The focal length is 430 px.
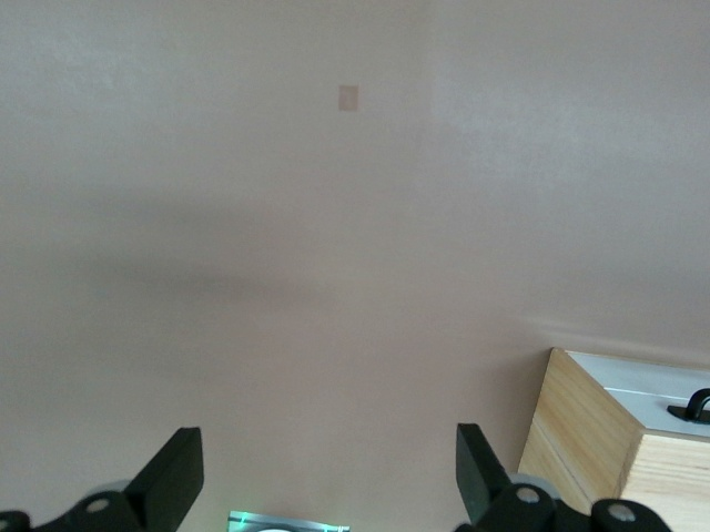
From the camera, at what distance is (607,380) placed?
523mm

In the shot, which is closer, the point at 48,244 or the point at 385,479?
the point at 48,244

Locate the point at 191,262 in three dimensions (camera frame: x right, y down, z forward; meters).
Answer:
(-0.228, -0.012, 0.584)

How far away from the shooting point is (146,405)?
642 mm

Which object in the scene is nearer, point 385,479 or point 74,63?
point 74,63

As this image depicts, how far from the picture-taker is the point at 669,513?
1.416ft

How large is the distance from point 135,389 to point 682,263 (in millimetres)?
798

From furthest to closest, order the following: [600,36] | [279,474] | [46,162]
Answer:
[279,474]
[46,162]
[600,36]

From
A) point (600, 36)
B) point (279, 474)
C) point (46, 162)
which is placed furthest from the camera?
point (279, 474)

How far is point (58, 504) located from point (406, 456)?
0.568 meters

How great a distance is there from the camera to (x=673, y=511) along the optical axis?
43.1cm

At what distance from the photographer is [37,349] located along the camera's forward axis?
2.031 feet

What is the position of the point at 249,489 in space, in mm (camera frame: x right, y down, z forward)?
(-174, 348, 679)

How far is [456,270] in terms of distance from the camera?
586 millimetres

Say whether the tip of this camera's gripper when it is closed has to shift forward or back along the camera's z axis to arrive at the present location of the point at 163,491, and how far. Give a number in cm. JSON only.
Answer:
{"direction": "back", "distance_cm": 4.4}

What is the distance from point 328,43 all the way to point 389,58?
2.97 inches

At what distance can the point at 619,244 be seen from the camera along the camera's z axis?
1.885ft

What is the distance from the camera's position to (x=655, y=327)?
605mm

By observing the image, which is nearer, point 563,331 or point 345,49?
point 345,49

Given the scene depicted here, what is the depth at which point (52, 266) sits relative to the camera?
587 mm

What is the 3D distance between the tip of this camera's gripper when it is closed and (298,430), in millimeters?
525

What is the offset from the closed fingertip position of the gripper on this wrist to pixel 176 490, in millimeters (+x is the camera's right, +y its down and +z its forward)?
(-45, 5, -34)

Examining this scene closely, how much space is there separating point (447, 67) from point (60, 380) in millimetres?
696

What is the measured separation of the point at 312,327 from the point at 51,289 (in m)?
0.368

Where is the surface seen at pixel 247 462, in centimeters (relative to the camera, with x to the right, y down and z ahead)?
(-17.2, 29.9, 66.6)

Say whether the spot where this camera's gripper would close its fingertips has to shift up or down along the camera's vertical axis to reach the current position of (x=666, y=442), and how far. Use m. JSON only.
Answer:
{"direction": "down", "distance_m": 0.105}

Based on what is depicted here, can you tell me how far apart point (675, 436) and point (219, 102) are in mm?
619
